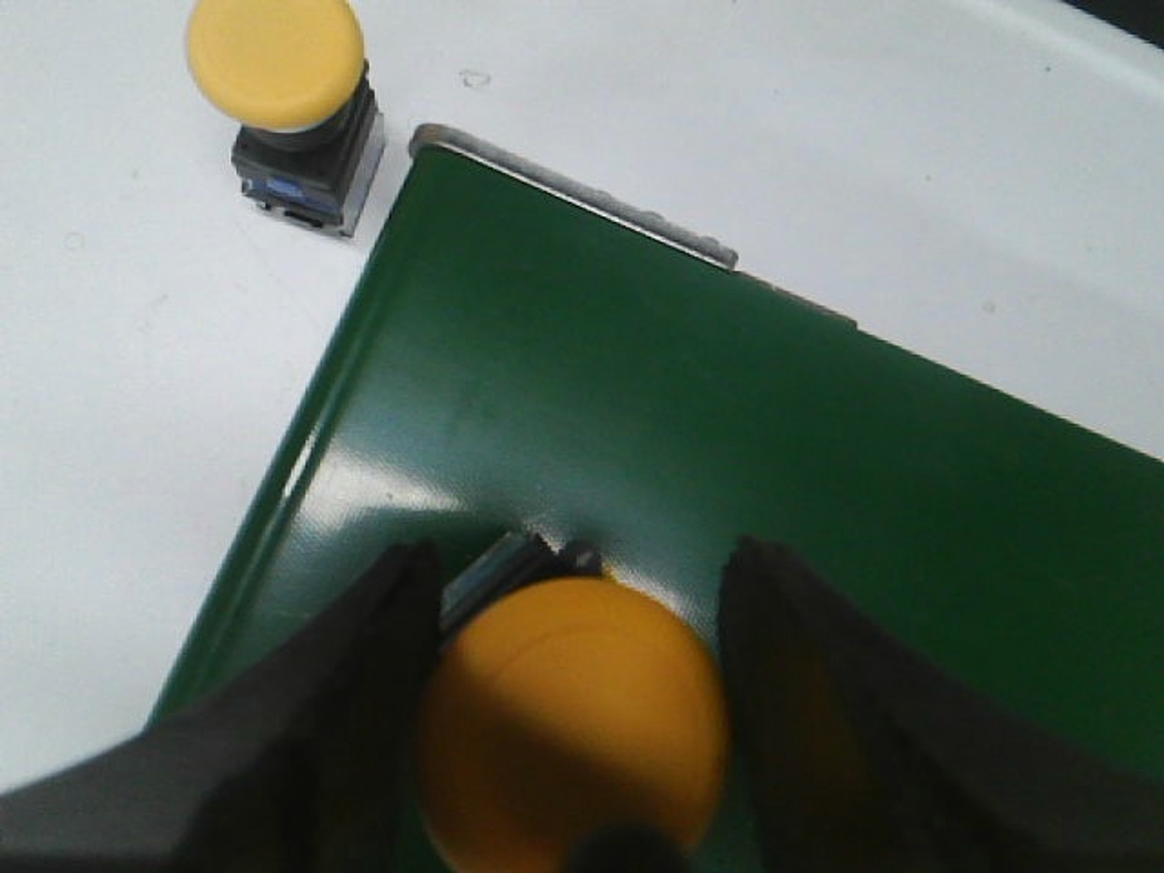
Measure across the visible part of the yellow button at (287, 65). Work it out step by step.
Physical size: about 3.7 cm
Edge pixels: (190, 65), (362, 65)
Apparent size = 362 - 190 = 172 px
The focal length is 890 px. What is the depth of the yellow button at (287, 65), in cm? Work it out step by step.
Depth = focal length * physical size / apparent size = 890 * 3.7 / 172 = 19.1 cm
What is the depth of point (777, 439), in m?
0.21
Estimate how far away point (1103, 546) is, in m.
0.21
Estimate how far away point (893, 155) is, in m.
0.30
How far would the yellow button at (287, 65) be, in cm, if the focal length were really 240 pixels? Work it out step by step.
Depth = focal length * physical size / apparent size = 240 * 3.7 / 172 = 5.2 cm
